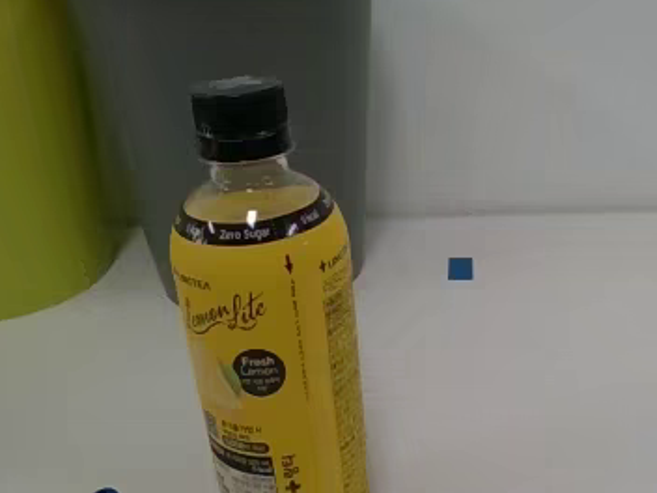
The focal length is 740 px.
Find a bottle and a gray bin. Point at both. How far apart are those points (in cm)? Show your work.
Bottle: at (269, 348), depth: about 24.5 cm
Gray bin: at (331, 47), depth: about 44.5 cm
Offset in the image plane: about 16.8 cm
Depth offset = 44.5 - 24.5 = 20.0 cm
Total distance = sqrt(offset in the image plane^2 + depth offset^2) = sqrt(16.8^2 + 20.0^2) = 26.1 cm
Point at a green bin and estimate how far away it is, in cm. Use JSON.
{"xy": [13, 140], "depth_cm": 47.7}
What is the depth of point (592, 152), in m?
0.634
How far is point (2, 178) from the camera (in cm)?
48.3
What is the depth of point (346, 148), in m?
0.495
